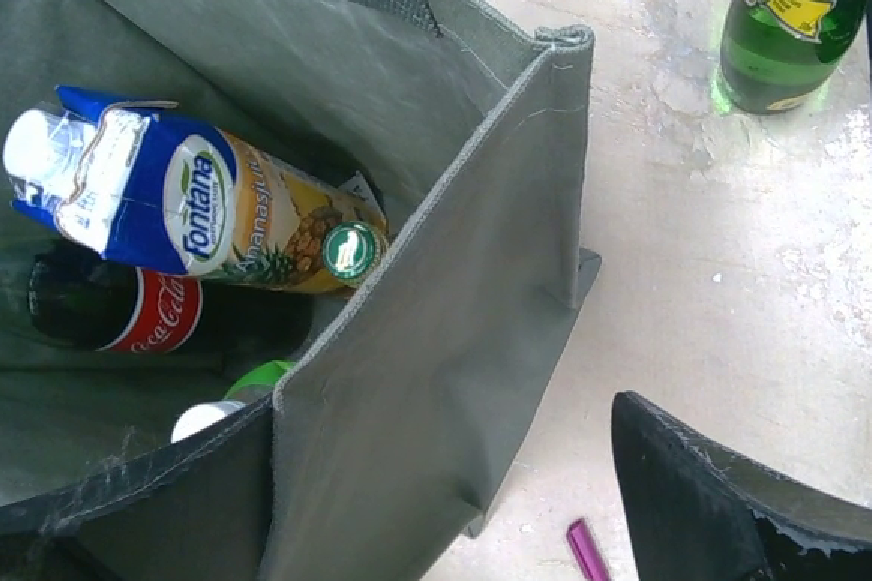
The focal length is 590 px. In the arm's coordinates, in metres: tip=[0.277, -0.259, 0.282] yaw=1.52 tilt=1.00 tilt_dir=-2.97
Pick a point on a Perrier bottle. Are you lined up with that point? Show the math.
Perrier bottle: at (794, 18)
Spot straight below the gripper: (591, 395)
Offset right in the image ≈ 0.118 m
Offset up in the image ≈ 0.183 m
Image right, in the arm's axes = (cos(yaw), sin(yaw)) = (cos(1.52), sin(1.52)) = (0.051, 0.999)
Image up, in the arm's axes = (-sin(yaw), cos(yaw)) = (-0.999, 0.051)
Move = offset right · image right + offset up · image up = 0.118 · (0.051, 0.999) + 0.183 · (-0.999, 0.051) = (-0.177, 0.127) m
Goal = tip + move = (0.277, -0.259) + (-0.177, 0.127) = (0.100, -0.132) m
Distance to move = √((-0.177)² + 0.127²) = 0.218 m
Lined up (within 0.02 m)? 0.218 ≥ 0.02, so no
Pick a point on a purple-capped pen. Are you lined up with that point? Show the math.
Purple-capped pen: at (581, 542)
Spot straight below the gripper: (591, 395)
Offset right in the image ≈ -0.008 m
Offset up in the image ≈ -0.097 m
Image right, in the arm's axes = (cos(yaw), sin(yaw)) = (cos(1.52), sin(1.52)) = (0.051, 0.999)
Image up, in the arm's axes = (-sin(yaw), cos(yaw)) = (-0.999, 0.051)
Move = offset right · image right + offset up · image up = -0.008 · (0.051, 0.999) + (-0.097) · (-0.999, 0.051) = (0.096, -0.013) m
Goal = tip + move = (0.277, -0.259) + (0.096, -0.013) = (0.373, -0.272) m
Distance to move = √(0.096² + (-0.013)²) = 0.097 m
Lined up (within 0.02 m)? 0.097 ≥ 0.02, so no
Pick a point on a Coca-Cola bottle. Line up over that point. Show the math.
Coca-Cola bottle: at (77, 299)
Spot straight below the gripper: (591, 395)
Offset right in the image ≈ -0.223 m
Offset up in the image ≈ 0.047 m
Image right, in the arm's axes = (cos(yaw), sin(yaw)) = (cos(1.52), sin(1.52)) = (0.051, 0.999)
Image up, in the arm's axes = (-sin(yaw), cos(yaw)) = (-0.999, 0.051)
Move = offset right · image right + offset up · image up = -0.223 · (0.051, 0.999) + 0.047 · (-0.999, 0.051) = (-0.058, -0.220) m
Goal = tip + move = (0.277, -0.259) + (-0.058, -0.220) = (0.219, -0.479) m
Distance to move = √((-0.058)² + (-0.220)²) = 0.228 m
Lined up before the move (within 0.02 m)? 0.228 ≥ 0.02, so no
